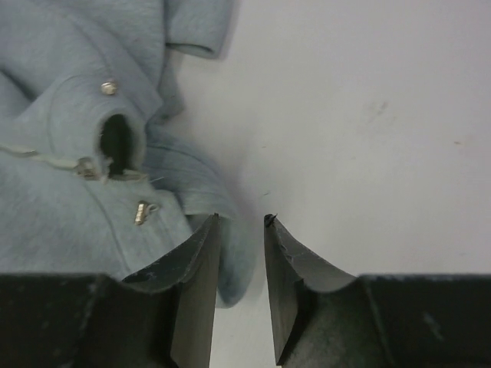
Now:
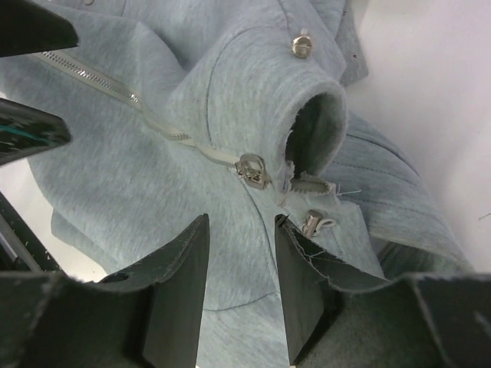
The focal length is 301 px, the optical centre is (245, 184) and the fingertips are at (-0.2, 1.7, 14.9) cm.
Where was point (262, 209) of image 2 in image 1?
[105, 206]
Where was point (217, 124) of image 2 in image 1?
[58, 138]
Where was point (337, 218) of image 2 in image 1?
[159, 203]
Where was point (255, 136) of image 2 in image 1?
[84, 143]
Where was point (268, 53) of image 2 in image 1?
[88, 91]
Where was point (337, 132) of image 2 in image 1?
[138, 139]
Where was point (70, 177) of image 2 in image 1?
out of view
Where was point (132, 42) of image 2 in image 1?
out of view
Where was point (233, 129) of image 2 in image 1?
[69, 140]
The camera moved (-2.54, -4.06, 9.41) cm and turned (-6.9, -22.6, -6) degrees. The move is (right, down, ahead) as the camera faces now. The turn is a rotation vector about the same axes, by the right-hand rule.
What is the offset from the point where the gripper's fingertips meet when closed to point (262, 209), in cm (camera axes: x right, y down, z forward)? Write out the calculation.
Match in image 1: (105, 206)
Lens distortion: small
With the camera's turn undone = (105, 206) rotated by (6.9, 22.6, 6) degrees = (233, 161)
Disparity in y = 161 − 209 = -48 px
Pixels from centre = 161 − 184 = -23 px
Depth = (focal length × move down − pixels from centre × move ahead) ÷ disparity = (301 × (-4.06) − (-23) × 9.41) ÷ (-48) = (-1222.06 − (-216.43)) ÷ (-48) = -1005.63 ÷ (-48) = 21.0 cm
Right of the camera = (x − centre x) × depth ÷ focal length = (262 − 245) × 21.0 ÷ 301 = 1.2 cm
Down from the camera = (y − centre y) × depth ÷ focal length = (209 − 184) × 21.0 ÷ 301 = 1.7 cm
From the fingertips = (right, down, depth) − fingertips = (1.2, 1.7, 21.0) − (-0.2, 1.7, 14.9) = (1.4, 0.0, 6.1) cm
Is that point where the fingertips would close? no
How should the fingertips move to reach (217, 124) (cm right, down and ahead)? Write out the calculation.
Match in image 1: (58, 138)
Lens distortion: small
With the camera's turn undone = (58, 138) rotated by (6.9, 22.6, 6) degrees = (200, 97)
Disparity in y = 97 − 124 = -27 px
Pixels from centre = 97 − 184 = -87 px
Depth = (focal length × move down − pixels from centre × move ahead) ÷ disparity = (301 × (-4.06) − (-87) × 9.41) ÷ (-27) = (-1222.06 − (-818.67)) ÷ (-27) = -403.39 ÷ (-27) = 14.9 cm
Right of the camera = (x − centre x) × depth ÷ focal length = (217 − 245) × 14.9 ÷ 301 = -1.4 cm
Down from the camera = (y − centre y) × depth ÷ focal length = (124 − 184) × 14.9 ÷ 301 = -3.0 cm
From the fingertips = (right, down, depth) − fingertips = (-1.4, -3.0, 14.9) − (-0.2, 1.7, 14.9) = (-1.2, -4.7, 0.0) cm
Is that point where the fingertips would close? no
